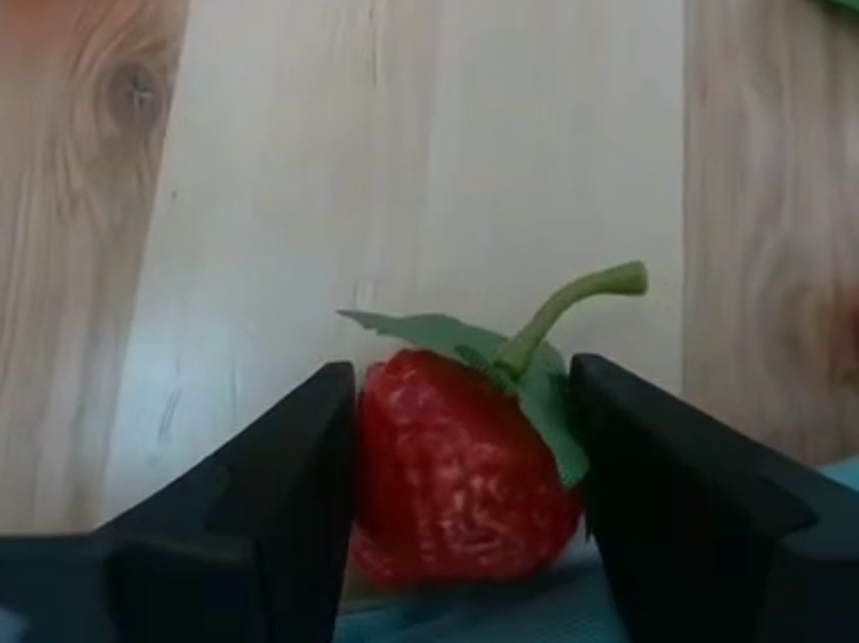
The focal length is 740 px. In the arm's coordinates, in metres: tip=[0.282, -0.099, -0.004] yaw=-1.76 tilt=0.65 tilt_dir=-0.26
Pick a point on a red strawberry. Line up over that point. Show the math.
Red strawberry: pixel (468, 507)
Where the gripper would land: (460, 391)
Offset right in the picture ≈ -0.002 m
Offset up in the picture ≈ -0.016 m
Picture right, in the arm's axes = (cos(yaw), sin(yaw)) = (cos(-1.76), sin(-1.76)) = (-0.188, -0.982)
Picture up, in the arm's axes = (-sin(yaw), cos(yaw)) = (0.982, -0.188)
Move = offset right × picture right + offset up × picture up = -0.002 × (-0.188, -0.982) + (-0.016) × (0.982, -0.188) = (-0.015, 0.005) m
Target = tip + move = (0.282, -0.099) + (-0.015, 0.005) = (0.267, -0.094) m
Length of the move = √((-0.015)² + 0.005²) = 0.016 m
Already lined up (within 0.02 m)? 0.016 < 0.02, so yes
